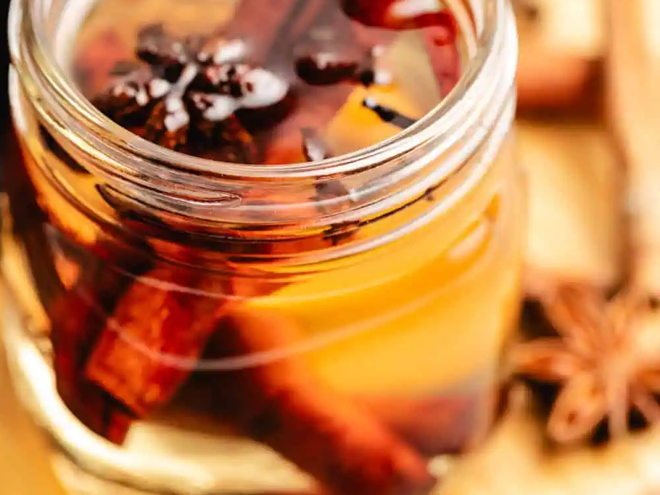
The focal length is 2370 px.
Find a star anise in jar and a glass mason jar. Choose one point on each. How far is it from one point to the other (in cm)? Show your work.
Star anise in jar: pixel (195, 96), depth ≈ 34.8 cm
Glass mason jar: pixel (255, 262), depth ≈ 33.7 cm
Difference in the image plane ≈ 2.5 cm
Depth difference = 34.8 - 33.7 = 1.1 cm
Distance = √(difference in the image plane² + depth difference²) = √(2.5² + 1.1²) = 2.7 cm
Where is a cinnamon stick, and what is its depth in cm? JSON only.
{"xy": [65, 302], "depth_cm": 35.6}
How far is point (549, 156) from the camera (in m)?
0.438
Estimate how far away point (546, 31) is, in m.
0.460
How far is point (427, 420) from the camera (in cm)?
36.6
